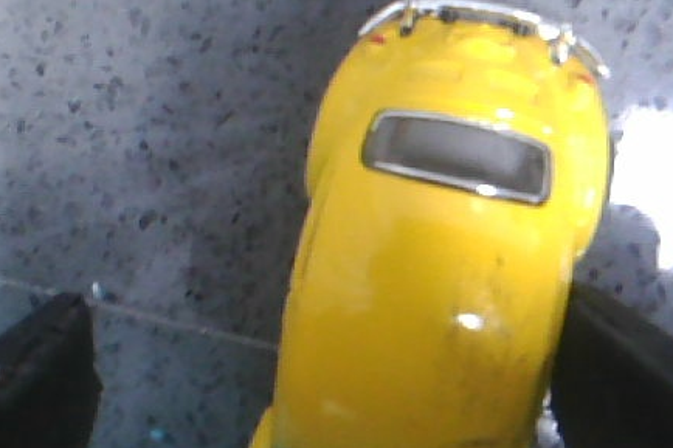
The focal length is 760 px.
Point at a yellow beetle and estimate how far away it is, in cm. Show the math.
Pixel: (459, 160)
Opposite edges: (293, 270), (558, 327)
Span in pixels = sqrt((558 - 293)**2 + (327 - 270)**2) = 271 px
True span ~ 3.3 cm
Distance = focal length * true span / span in pixels = 760 * 3.3 / 271 = 9.3 cm
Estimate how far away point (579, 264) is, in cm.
12.8
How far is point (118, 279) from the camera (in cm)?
14.4
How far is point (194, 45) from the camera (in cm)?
13.8
